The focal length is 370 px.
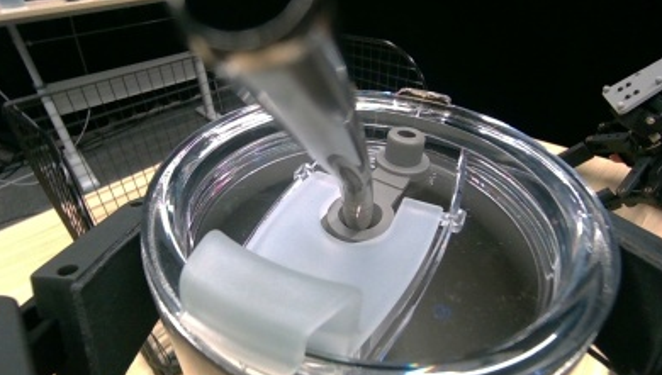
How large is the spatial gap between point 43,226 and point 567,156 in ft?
2.063

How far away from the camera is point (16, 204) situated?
4.980 ft

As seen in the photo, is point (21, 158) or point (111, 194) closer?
point (111, 194)

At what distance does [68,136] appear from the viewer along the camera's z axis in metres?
1.688

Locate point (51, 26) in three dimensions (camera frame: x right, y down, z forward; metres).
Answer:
(-1.200, -0.693, 1.541)

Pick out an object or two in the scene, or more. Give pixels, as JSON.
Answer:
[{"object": "metal straw", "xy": [302, 85]}, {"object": "clear lid", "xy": [506, 263]}]

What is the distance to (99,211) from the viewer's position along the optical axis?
0.442 m

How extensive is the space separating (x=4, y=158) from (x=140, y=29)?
3.137 ft

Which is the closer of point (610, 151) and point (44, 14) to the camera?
point (610, 151)

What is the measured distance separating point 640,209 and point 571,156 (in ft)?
0.292

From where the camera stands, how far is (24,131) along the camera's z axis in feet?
0.929

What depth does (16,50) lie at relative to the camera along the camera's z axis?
154.9 cm

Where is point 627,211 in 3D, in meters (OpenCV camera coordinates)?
(0.329, 0.026, 0.414)

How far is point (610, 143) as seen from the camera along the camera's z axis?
0.406 metres

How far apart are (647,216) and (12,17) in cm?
169.6

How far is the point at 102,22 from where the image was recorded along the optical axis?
5.413 ft

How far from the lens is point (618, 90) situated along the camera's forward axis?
36.3 centimetres
